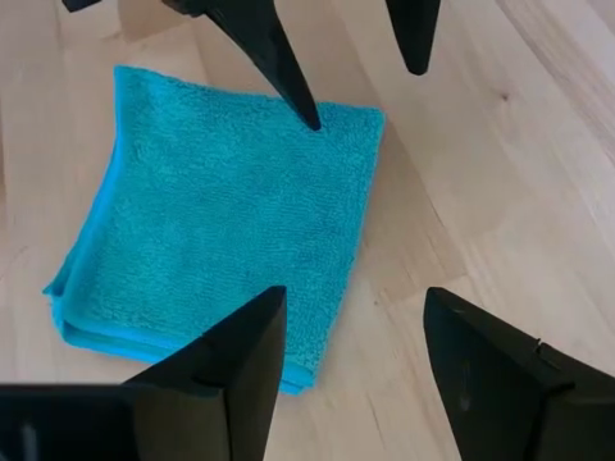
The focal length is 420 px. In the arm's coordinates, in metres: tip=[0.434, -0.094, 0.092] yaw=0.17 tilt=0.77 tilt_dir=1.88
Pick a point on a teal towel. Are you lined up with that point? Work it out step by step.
Teal towel: pixel (224, 218)
Going straight down, the gripper lands at: (372, 355)
Error right in the image ≈ -0.074 m
Error up in the image ≈ 0.071 m
Image right, in the arm's axes = (cos(yaw), sin(yaw)) = (cos(0.17), sin(0.17)) = (0.986, 0.169)
Image up, in the arm's axes = (-sin(yaw), cos(yaw)) = (-0.169, 0.986)
Move = error right * image right + error up * image up = -0.074 * (0.986, 0.169) + 0.071 * (-0.169, 0.986) = (-0.085, 0.057) m
New position = tip + move = (0.434, -0.094) + (-0.085, 0.057) = (0.349, -0.037) m
Distance to move = sqrt((-0.085)^2 + 0.057^2) = 0.102 m
Lined up (within 0.02 m)? 0.102 >= 0.02, so no
